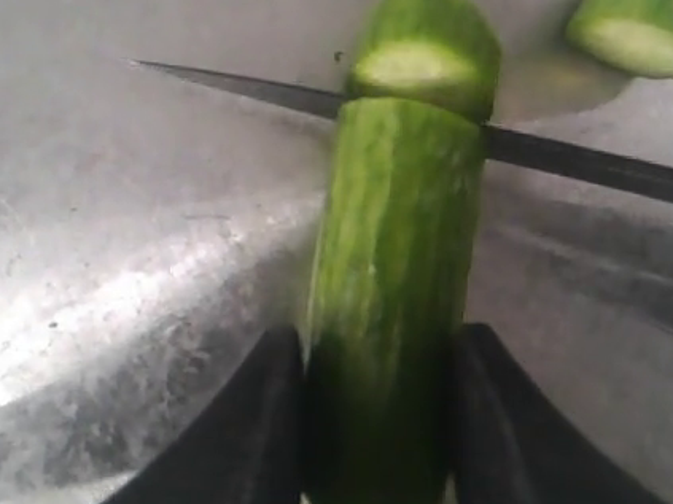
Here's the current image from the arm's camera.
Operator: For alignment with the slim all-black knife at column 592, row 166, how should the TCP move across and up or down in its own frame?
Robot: right by 4.2 cm, up by 2.0 cm
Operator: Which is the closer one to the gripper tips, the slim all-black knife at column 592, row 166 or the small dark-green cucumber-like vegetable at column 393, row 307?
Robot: small dark-green cucumber-like vegetable
